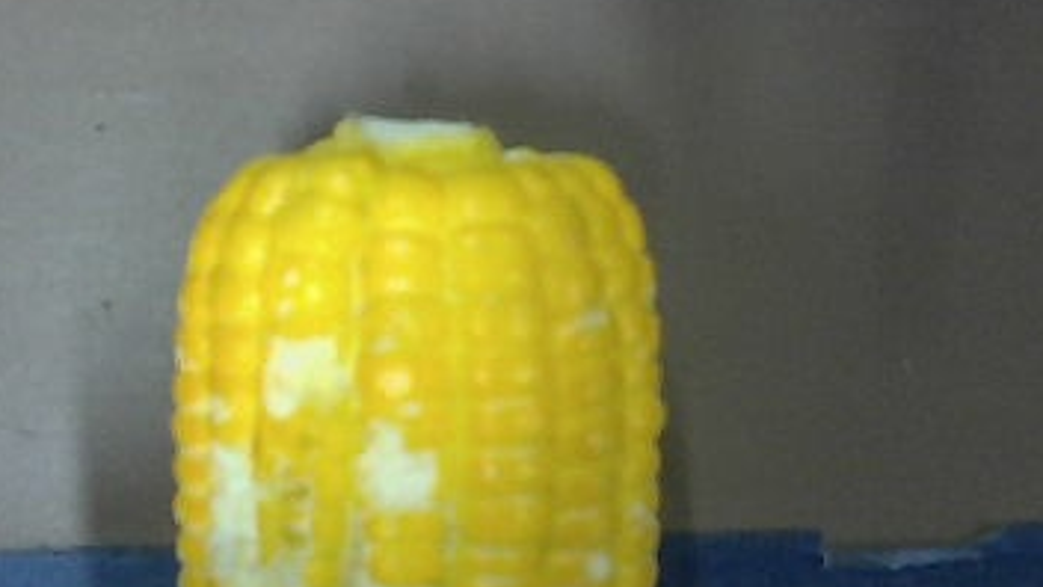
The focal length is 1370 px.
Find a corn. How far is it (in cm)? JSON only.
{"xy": [419, 416], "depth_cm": 12.8}
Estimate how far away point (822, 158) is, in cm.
16.8
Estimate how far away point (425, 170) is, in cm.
13.3
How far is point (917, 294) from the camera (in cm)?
16.9
